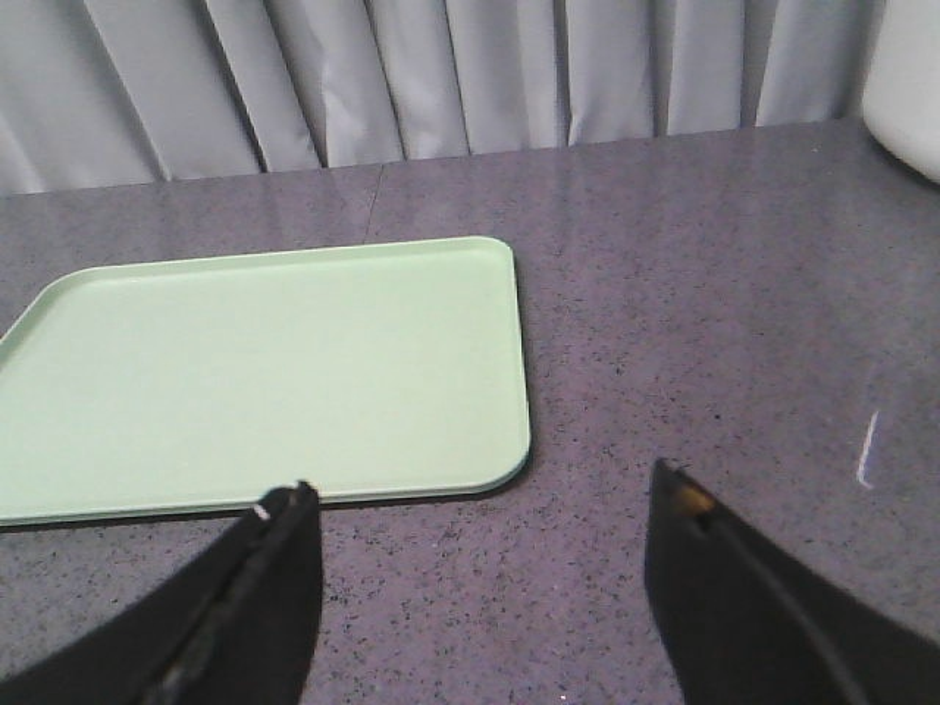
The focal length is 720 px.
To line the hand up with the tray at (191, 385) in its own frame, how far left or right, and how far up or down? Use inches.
7 in left, 5 in down.
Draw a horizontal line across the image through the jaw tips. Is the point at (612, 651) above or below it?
Below.
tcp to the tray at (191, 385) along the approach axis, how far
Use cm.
~34 cm.
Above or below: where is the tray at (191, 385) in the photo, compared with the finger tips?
Above.
